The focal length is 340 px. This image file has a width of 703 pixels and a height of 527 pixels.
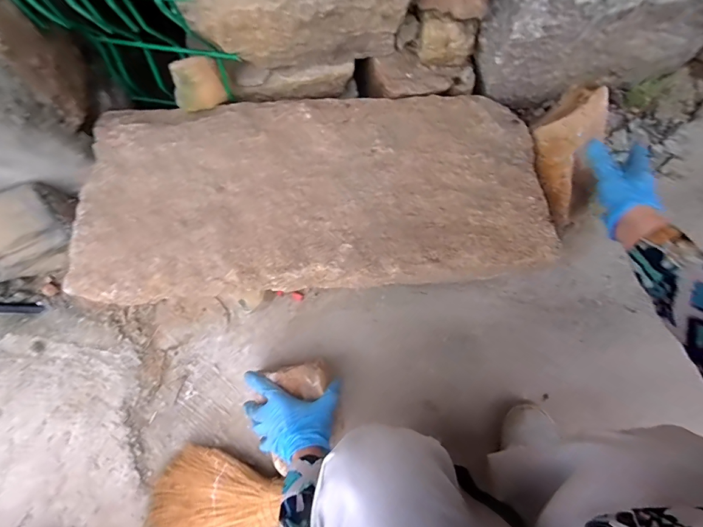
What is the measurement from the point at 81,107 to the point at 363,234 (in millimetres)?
450

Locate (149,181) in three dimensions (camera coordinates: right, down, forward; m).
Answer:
(-0.283, -0.115, 0.481)

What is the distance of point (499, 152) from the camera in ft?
1.660

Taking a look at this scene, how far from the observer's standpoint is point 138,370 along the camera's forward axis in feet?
2.104

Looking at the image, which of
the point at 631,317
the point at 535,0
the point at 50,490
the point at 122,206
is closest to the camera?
the point at 535,0

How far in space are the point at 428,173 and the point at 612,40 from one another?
29.4 cm

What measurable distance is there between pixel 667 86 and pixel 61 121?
90.6 centimetres

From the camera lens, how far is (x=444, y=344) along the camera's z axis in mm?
585

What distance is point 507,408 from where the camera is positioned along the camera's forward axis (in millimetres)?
546

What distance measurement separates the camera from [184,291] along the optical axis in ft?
1.485

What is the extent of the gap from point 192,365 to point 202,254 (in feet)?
0.949

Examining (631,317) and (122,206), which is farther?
(631,317)

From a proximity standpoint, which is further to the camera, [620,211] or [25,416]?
[25,416]

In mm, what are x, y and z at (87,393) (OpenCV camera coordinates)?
(-491, 242, 638)

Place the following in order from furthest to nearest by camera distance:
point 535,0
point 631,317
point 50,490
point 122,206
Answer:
1. point 50,490
2. point 631,317
3. point 122,206
4. point 535,0

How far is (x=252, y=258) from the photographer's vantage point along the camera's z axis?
1.476ft

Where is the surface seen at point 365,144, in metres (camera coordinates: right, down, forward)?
(0.021, -0.173, 0.496)

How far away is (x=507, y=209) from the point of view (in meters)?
0.478

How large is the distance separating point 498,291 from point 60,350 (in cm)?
80.5

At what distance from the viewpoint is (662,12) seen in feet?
1.339

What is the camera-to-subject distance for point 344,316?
60.8 centimetres

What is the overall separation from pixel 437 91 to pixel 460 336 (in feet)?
1.313

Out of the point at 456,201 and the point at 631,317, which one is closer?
the point at 456,201
